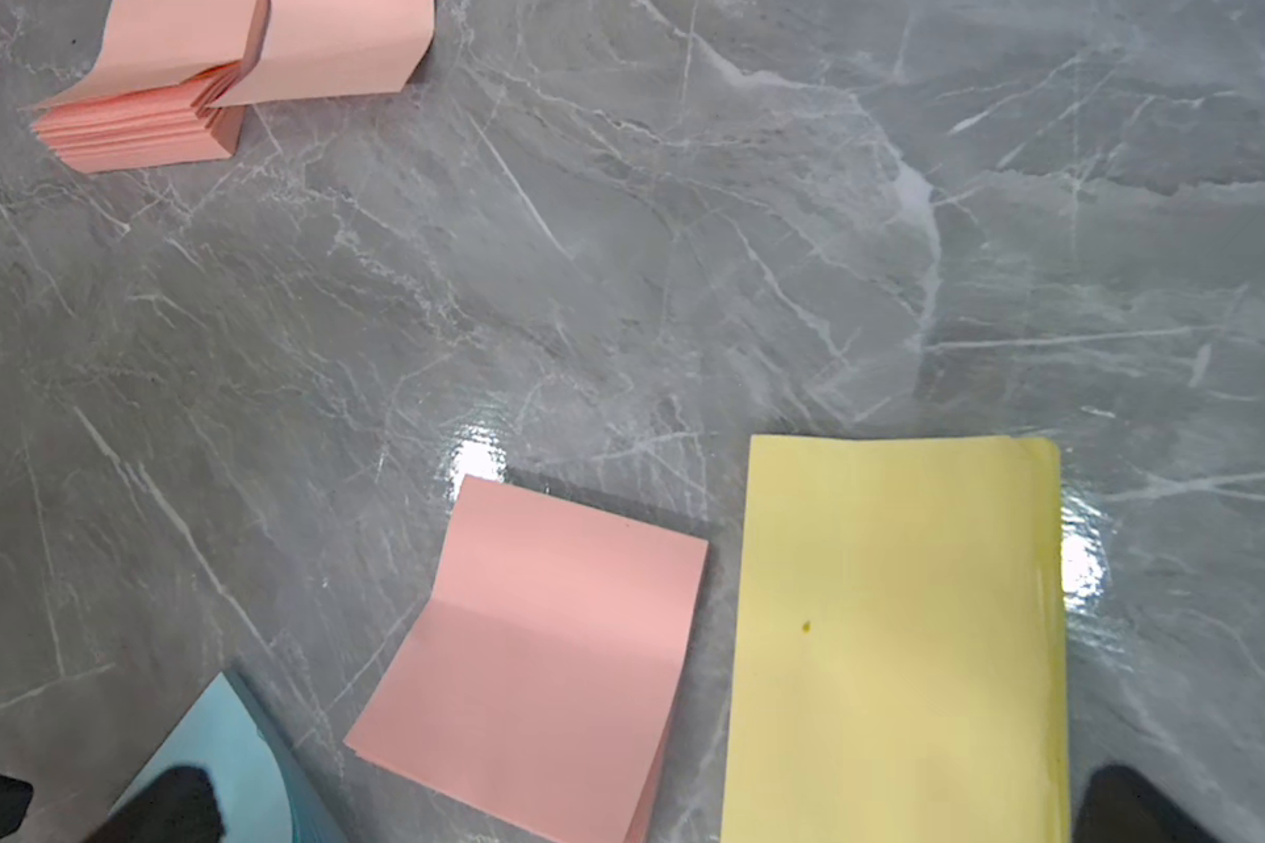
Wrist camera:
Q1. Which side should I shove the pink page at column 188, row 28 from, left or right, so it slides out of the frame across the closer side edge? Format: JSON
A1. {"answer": "right"}

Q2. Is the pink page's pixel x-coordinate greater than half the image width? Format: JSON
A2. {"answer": "no"}

